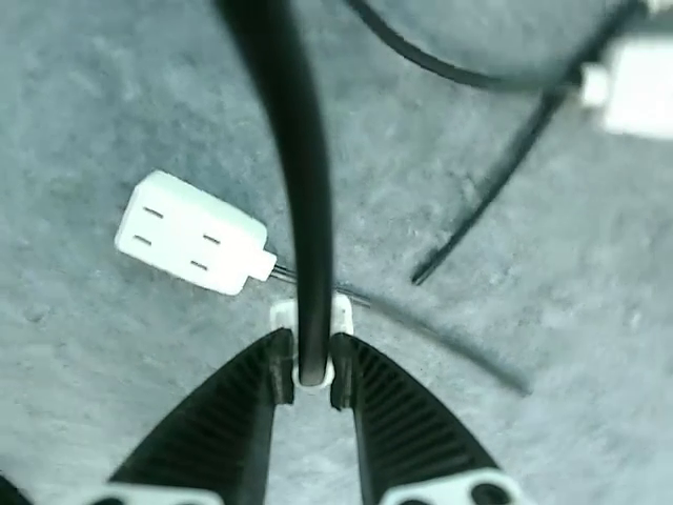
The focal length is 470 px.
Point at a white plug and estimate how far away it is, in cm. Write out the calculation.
Position in the image: (181, 230)
Edges: (129, 205), (271, 271)
Size in pixels = √((271 - 129)² + (271 - 205)²) = 157 px
Actual size ≈ 5.5 cm
Distance = focal length × actual size / size in pixels = 470 × 5.5 / 157 = 16.5 cm
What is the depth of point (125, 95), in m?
0.17
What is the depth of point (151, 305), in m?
0.20
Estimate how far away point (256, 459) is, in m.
0.09
